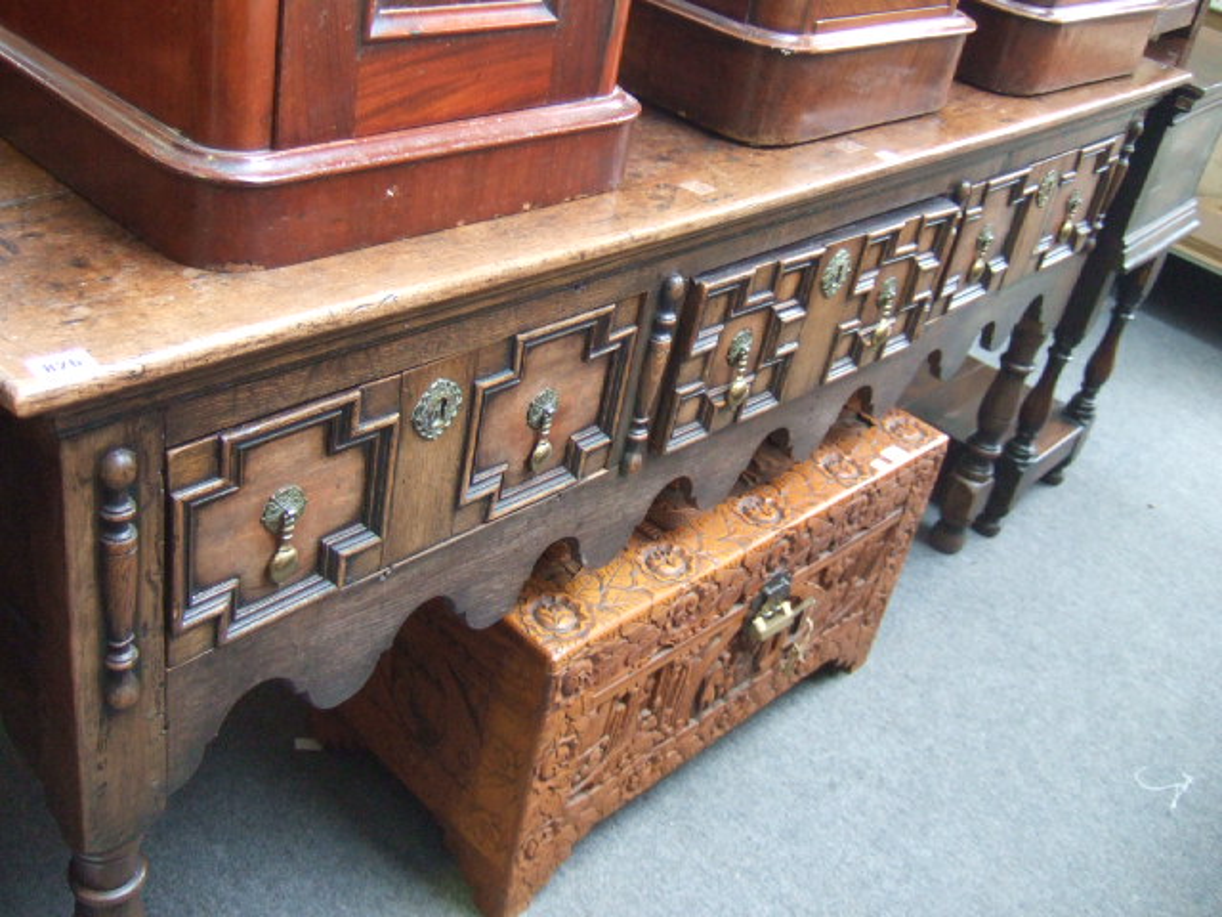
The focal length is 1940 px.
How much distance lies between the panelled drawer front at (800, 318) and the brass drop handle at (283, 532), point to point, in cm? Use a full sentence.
The panelled drawer front at (800, 318) and the brass drop handle at (283, 532) are 64.6 cm apart.

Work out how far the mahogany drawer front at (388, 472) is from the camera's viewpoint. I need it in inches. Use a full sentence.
The depth of the mahogany drawer front at (388, 472) is 63.8 in.

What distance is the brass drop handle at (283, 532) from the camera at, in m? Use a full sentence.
The z-distance from the camera to the brass drop handle at (283, 532) is 1.568 m.

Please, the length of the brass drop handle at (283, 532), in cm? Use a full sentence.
The length of the brass drop handle at (283, 532) is about 8.2 cm.

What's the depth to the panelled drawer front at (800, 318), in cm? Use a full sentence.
In camera coordinates, the panelled drawer front at (800, 318) has a depth of 197.5 cm.

